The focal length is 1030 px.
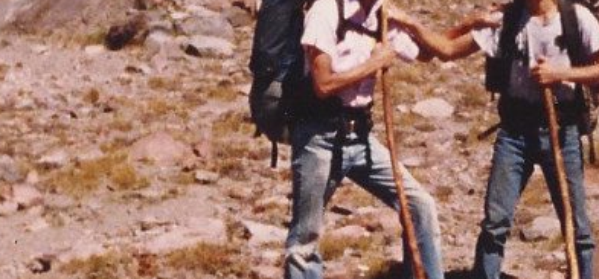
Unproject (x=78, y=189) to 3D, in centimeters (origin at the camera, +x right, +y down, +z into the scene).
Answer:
(-253, 58, 1210)

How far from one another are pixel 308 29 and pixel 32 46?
11.6 metres

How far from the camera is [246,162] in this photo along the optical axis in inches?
514

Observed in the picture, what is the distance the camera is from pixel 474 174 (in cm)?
1271

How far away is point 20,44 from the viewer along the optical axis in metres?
17.7

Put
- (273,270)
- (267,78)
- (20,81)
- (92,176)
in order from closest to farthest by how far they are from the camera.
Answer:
1. (267,78)
2. (273,270)
3. (92,176)
4. (20,81)

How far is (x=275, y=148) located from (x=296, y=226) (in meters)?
0.62

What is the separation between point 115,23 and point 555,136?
11955 mm

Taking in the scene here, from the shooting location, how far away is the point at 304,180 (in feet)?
24.1

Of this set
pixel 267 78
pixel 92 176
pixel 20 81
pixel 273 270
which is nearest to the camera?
pixel 267 78

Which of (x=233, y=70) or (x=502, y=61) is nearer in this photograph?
(x=502, y=61)

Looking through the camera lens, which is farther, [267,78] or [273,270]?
[273,270]

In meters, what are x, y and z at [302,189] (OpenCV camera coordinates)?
(0.02, 0.36, 7.39)

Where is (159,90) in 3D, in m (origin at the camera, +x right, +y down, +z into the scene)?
(-2.11, -0.73, 15.88)

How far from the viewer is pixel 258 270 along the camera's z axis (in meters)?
9.92

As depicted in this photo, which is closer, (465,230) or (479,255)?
(479,255)

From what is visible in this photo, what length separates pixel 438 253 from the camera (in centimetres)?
795

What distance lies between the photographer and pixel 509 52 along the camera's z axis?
7.45m

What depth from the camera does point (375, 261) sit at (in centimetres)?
989

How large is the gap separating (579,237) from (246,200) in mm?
4752

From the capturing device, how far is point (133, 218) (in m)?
11.4

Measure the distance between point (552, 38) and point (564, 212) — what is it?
4.46 feet

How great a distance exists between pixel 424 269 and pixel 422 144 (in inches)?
229
